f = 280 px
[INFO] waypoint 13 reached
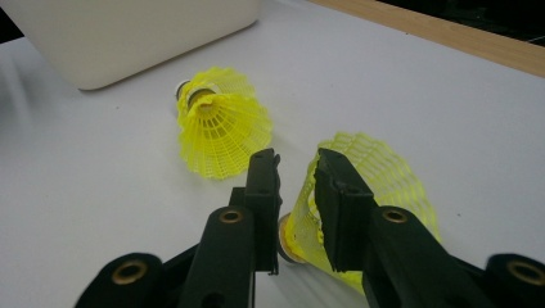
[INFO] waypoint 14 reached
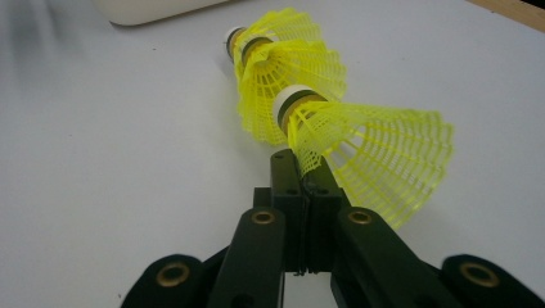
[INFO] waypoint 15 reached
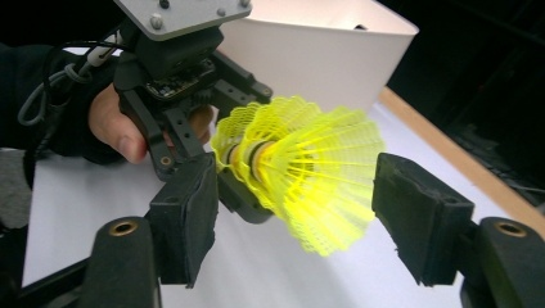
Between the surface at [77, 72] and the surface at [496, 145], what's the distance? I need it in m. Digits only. 2.050
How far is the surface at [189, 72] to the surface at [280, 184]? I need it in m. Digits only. 0.103
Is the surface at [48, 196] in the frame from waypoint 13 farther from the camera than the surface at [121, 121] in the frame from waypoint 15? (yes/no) yes
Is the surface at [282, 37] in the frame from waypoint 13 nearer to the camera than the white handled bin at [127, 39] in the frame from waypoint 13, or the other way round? white handled bin at [127, 39] in the frame from waypoint 13
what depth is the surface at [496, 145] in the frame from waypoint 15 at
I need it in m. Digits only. 1.635
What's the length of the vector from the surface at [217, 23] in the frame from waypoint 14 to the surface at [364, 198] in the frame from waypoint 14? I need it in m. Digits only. 0.213
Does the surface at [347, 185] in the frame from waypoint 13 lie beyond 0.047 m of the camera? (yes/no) yes
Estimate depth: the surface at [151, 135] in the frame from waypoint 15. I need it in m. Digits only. 0.158
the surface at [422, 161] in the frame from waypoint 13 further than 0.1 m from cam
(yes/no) yes
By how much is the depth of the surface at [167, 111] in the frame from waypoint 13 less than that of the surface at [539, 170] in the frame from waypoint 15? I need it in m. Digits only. 1.179
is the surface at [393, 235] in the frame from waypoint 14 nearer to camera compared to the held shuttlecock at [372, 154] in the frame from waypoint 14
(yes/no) yes
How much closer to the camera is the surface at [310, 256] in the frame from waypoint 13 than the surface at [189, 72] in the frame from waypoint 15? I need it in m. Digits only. 0.069
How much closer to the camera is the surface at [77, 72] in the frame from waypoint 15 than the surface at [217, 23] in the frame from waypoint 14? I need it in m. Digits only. 0.059
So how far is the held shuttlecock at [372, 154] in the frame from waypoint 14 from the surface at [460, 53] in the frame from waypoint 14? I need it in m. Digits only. 0.147
